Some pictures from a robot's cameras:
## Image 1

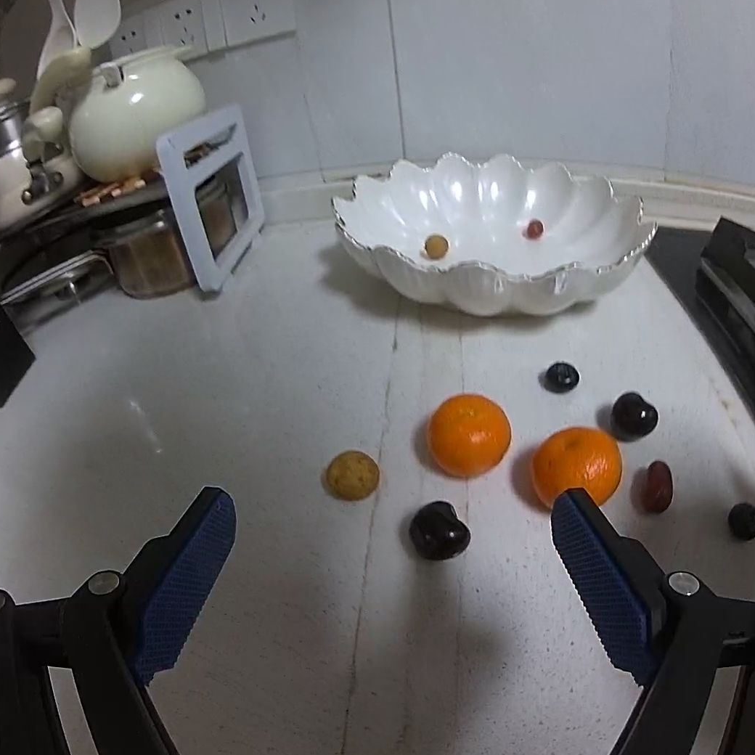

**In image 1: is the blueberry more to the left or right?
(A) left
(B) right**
B

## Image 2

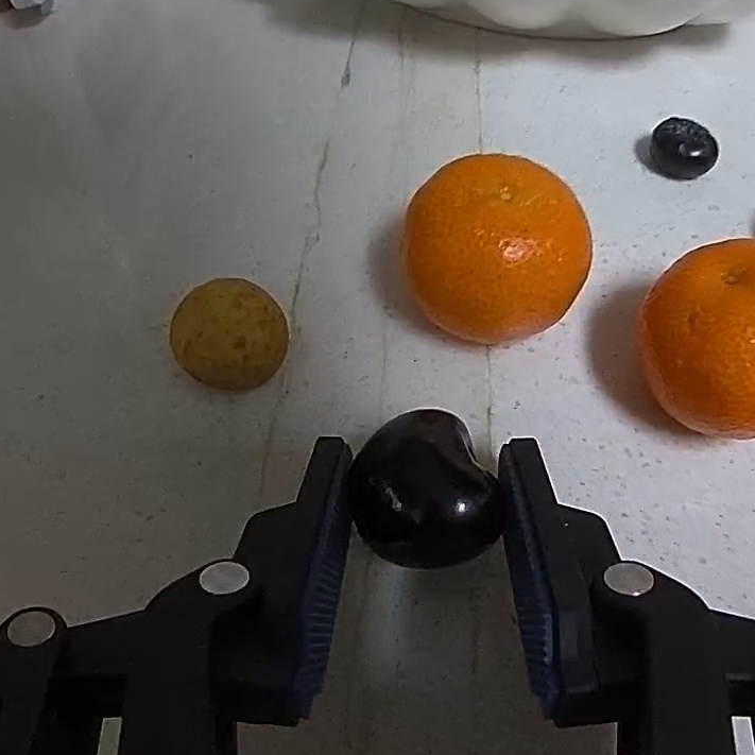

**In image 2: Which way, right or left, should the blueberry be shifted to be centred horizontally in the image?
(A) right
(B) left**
B

